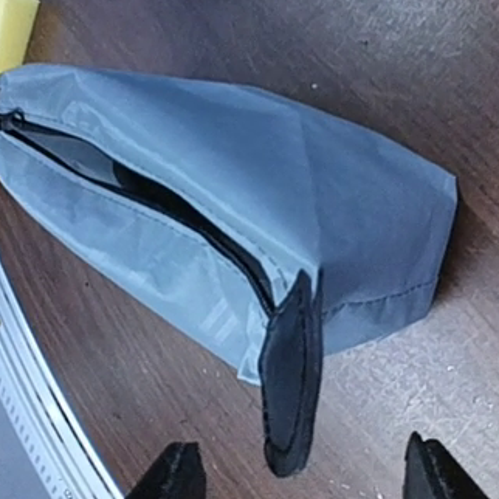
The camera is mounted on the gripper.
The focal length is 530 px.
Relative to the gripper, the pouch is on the left.
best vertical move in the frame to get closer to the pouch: up
